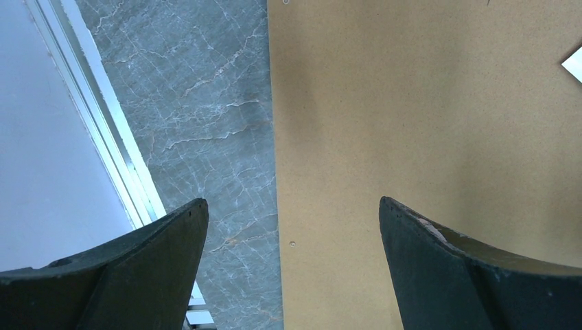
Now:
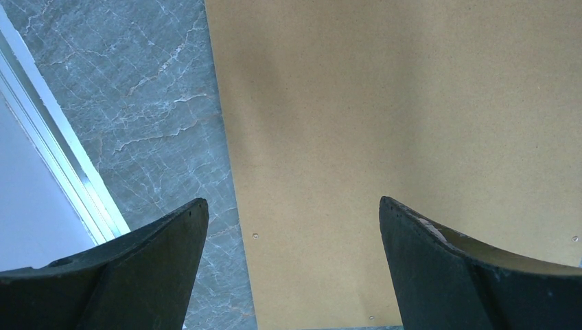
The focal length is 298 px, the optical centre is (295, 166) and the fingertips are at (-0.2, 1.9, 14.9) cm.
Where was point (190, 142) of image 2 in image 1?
[237, 146]
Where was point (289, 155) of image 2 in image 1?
[335, 168]
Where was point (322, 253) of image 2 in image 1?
[358, 268]
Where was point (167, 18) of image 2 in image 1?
[229, 23]
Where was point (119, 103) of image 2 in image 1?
[173, 103]
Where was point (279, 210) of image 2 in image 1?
[319, 221]
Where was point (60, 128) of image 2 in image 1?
[116, 123]
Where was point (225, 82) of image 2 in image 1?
[279, 90]
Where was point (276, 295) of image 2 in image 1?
[306, 304]
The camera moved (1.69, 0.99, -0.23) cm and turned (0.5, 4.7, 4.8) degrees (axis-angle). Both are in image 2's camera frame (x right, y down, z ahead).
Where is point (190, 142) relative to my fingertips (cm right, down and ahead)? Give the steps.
Same point in image 1: (237, 146)
Lens distortion: small
Corrected for the turn = (237, 146) rotated by (-0.5, -4.7, -4.8) degrees = (210, 154)
Disparity in x = 210 - 190 = 20 px
Pixels from centre = 210 - 295 = -85 px
Depth = (focal length * move right - pixels from centre * move ahead) / disparity = (298 * 1.69 - (-85) * (-0.23)) / 20 = (503.62 - 19.55) / 20 = 484.07 / 20 = 24.2 cm
Right of the camera = (x - centre x) * depth / focal length = (190 - 295) * 24.2 / 298 = -8.5 cm
Down from the camera = (y - centre y) * depth / focal length = (142 - 166) * 24.2 / 298 = -1.9 cm
From the fingertips = (right, down, depth) - fingertips = (-8.5, -1.9, 24.2) - (-0.2, 1.9, 14.9) = (-8.3, -3.8, 9.3) cm
Between the fingers? no
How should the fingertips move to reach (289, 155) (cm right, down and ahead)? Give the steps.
Same point in image 1: (335, 168)
Lens distortion: small
Corrected for the turn = (335, 168) rotated by (-0.5, -4.7, -4.8) degrees = (310, 168)
Disparity in x = 310 - 289 = 21 px
Pixels from centre = 310 - 295 = 15 px
Depth = (focal length * move right - pixels from centre * move ahead) / disparity = (298 * 1.69 - 15 * (-0.23)) / 21 = (503.62 - (-3.45)) / 21 = 507.07 / 21 = 24.1 cm
Right of the camera = (x - centre x) * depth / focal length = (289 - 295) * 24.1 / 298 = -0.5 cm
Down from the camera = (y - centre y) * depth / focal length = (155 - 166) * 24.1 / 298 = -0.9 cm
From the fingertips = (right, down, depth) - fingertips = (-0.5, -0.9, 24.1) - (-0.2, 1.9, 14.9) = (-0.3, -2.8, 9.2) cm
Between the fingers? no
